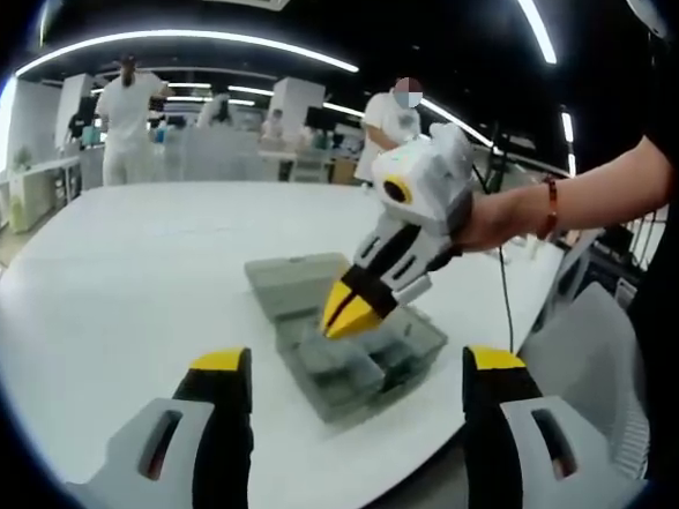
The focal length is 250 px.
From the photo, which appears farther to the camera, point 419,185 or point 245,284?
point 245,284

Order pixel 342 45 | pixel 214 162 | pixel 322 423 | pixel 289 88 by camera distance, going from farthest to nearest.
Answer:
pixel 289 88 → pixel 342 45 → pixel 214 162 → pixel 322 423

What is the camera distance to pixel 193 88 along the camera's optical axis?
337.8cm

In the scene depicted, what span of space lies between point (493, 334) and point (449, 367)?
135 mm

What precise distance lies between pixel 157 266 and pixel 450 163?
454 millimetres

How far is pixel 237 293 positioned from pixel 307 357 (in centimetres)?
18.2

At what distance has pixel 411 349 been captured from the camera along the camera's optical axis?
0.231 metres

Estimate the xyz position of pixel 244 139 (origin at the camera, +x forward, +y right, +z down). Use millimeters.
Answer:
(1146, -521, -612)

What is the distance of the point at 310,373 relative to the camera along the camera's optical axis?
0.633ft

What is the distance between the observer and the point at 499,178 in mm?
1856

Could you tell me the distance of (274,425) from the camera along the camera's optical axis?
17.5 cm

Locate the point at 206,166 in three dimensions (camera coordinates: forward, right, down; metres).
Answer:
(1.046, -0.676, -0.430)

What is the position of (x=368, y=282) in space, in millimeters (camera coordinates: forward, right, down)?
(207, 25, 24)

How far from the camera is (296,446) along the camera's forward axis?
16.1 cm

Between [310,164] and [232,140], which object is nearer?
[232,140]

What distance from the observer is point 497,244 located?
21.6cm

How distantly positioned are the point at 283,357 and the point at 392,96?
1.758 meters

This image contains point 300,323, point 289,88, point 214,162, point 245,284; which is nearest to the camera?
point 300,323

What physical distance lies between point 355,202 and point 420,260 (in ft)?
2.838

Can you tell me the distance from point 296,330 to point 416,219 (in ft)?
0.525

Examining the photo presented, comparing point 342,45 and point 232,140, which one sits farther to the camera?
point 342,45

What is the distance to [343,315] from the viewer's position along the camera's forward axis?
201 mm

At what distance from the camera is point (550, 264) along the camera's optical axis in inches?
30.66
